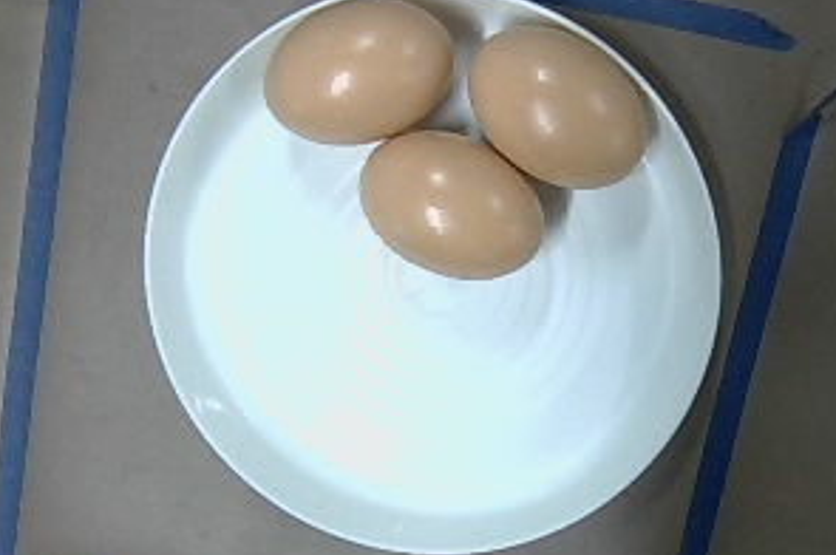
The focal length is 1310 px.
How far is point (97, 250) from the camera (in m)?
0.432
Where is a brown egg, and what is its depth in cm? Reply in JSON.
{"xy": [449, 202], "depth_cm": 38.4}
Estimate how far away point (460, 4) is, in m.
0.394
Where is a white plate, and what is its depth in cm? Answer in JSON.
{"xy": [403, 406], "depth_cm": 43.5}
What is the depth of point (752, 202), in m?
0.420
